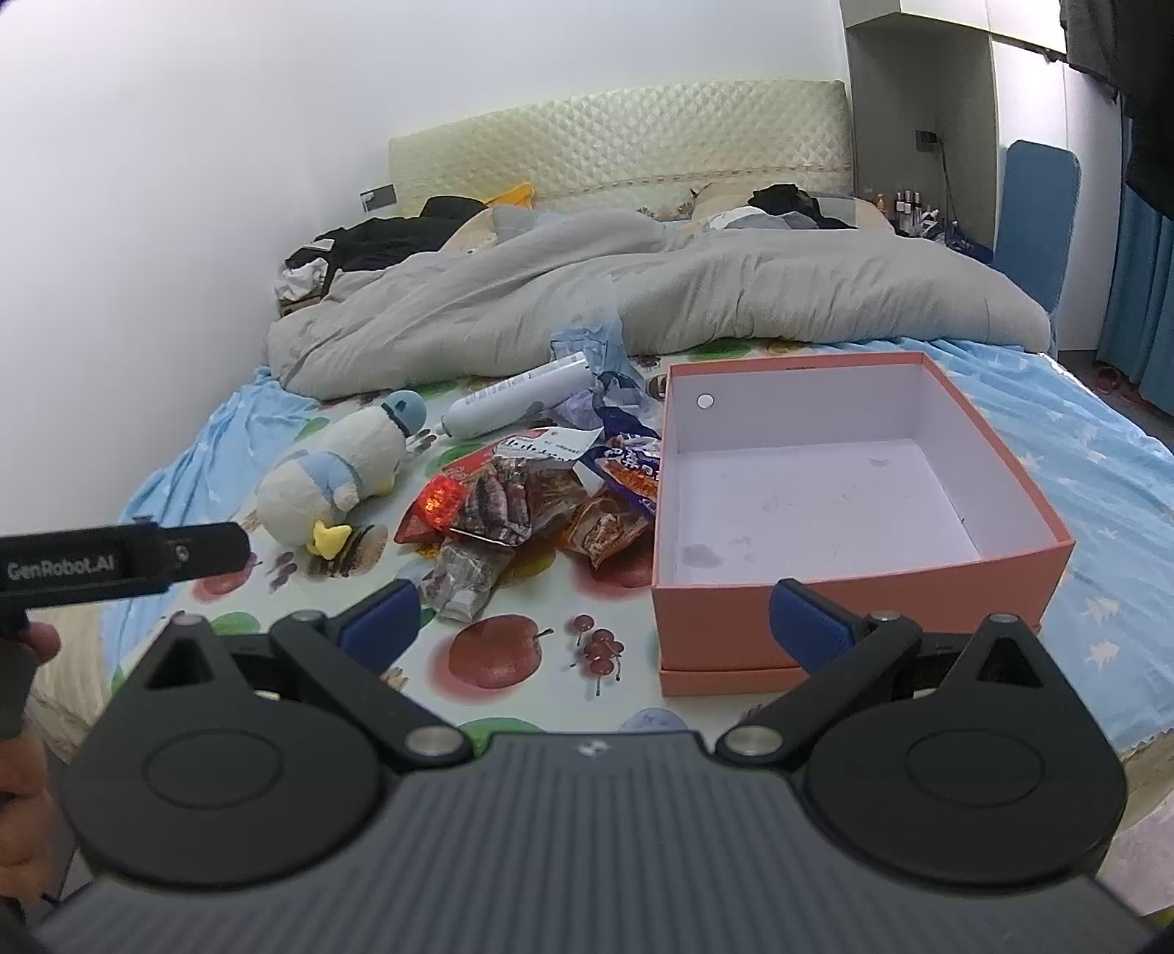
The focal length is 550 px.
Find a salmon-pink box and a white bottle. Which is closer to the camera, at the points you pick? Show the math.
Salmon-pink box: pixel (850, 475), depth ~ 56.4 cm
White bottle: pixel (548, 385), depth ~ 73.6 cm
Depths: 56.4 < 73.6
Closer: salmon-pink box
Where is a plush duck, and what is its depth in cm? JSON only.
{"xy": [307, 494], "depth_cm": 54.7}
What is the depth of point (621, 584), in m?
0.493
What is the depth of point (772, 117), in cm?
167.9
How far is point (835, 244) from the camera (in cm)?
96.0
